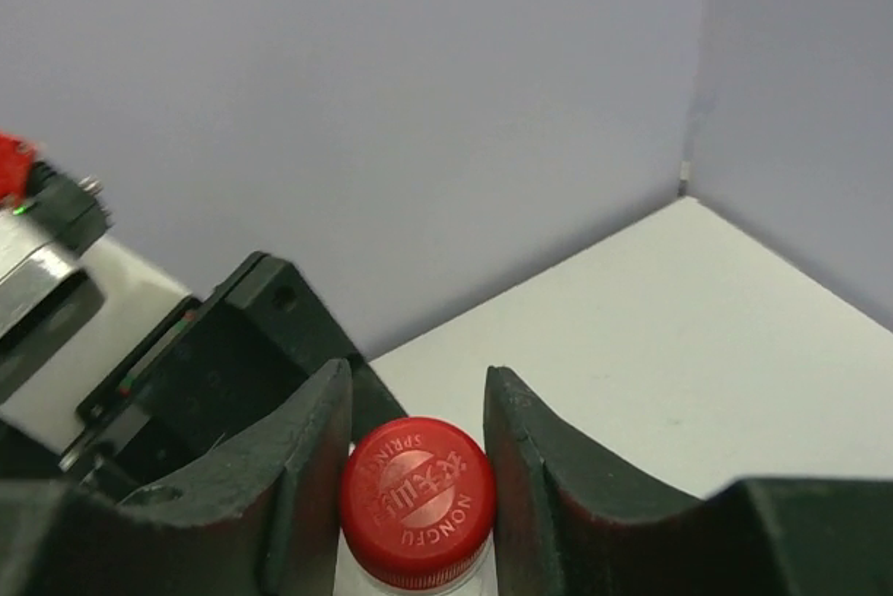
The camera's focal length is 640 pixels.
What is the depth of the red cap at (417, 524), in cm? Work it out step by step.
True size ≈ 3.0 cm
Opposite edges: (417, 418), (417, 590)
Size in pixels = 590 − 418 = 172 px
Depth = focal length × true size / size in pixels = 640 × 3.0 / 172 = 11.2 cm
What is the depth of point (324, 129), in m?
0.625
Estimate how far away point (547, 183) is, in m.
0.818
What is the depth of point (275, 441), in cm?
9.5
